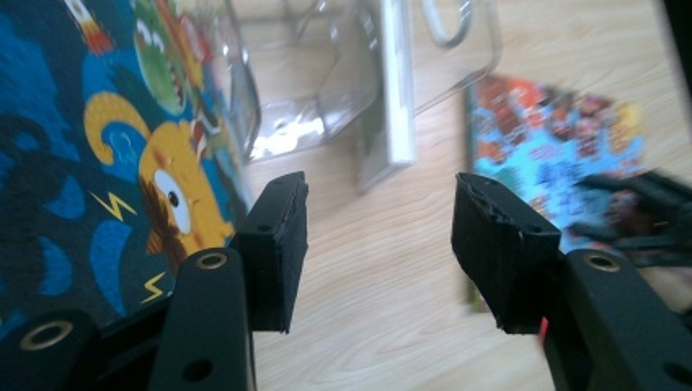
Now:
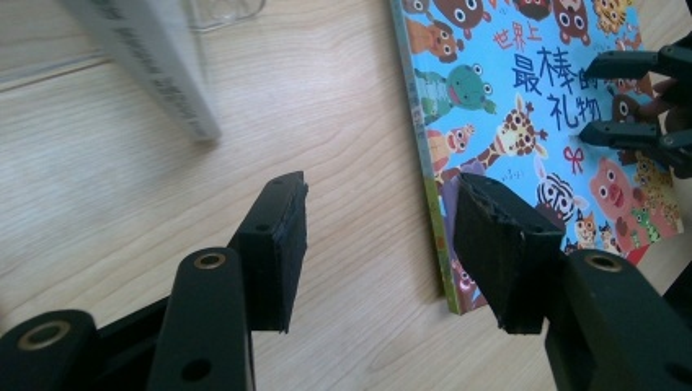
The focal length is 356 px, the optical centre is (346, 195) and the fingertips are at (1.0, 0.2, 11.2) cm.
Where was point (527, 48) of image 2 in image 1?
[550, 160]
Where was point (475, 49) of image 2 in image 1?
[516, 158]
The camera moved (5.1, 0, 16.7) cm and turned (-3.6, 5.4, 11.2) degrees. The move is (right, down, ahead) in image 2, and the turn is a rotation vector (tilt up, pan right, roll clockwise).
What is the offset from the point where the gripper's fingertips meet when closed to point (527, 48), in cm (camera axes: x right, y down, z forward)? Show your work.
In image 1: (550, 160)
Lens distortion: small
Corrected for the turn = (550, 160) rotated by (3.6, -5.4, -11.2) degrees = (498, 105)
Disparity in y = 105 − 48 = 57 px
Pixels from centre = 105 − 195 = -90 px
Depth = (focal length × move down − pixels from centre × move ahead) / disparity = (356 × 0 − (-90) × 16.7) / 57 = (0 − (-1503)) / 57 = 1503 / 57 = 26.4 cm
Right of the camera ≈ 13.7 cm
Down from the camera ≈ -11.1 cm
From the fingertips = (right, down, depth) − fingertips = (13.7, -11.1, 26.4) − (1.0, 0.2, 11.2) = (12.7, -11.3, 15.2) cm
Between the fingers? no
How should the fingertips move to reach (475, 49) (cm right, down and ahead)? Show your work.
In image 1: (516, 158)
Lens distortion: small
Corrected for the turn = (516, 158) rotated by (3.6, -5.4, -11.2) degrees = (466, 109)
Disparity in y = 109 − 49 = 60 px
Pixels from centre = 109 − 195 = -86 px
Depth = (focal length × move down − pixels from centre × move ahead) / disparity = (356 × 0 − (-86) × 16.7) / 60 = (0 − (-1436.2)) / 60 = 1436.2 / 60 = 23.9 cm
Right of the camera ≈ 8.8 cm
Down from the camera ≈ -10.0 cm
From the fingertips = (right, down, depth) − fingertips = (8.8, -10.0, 23.9) − (1.0, 0.2, 11.2) = (7.8, -10.2, 12.7) cm
Between the fingers? no
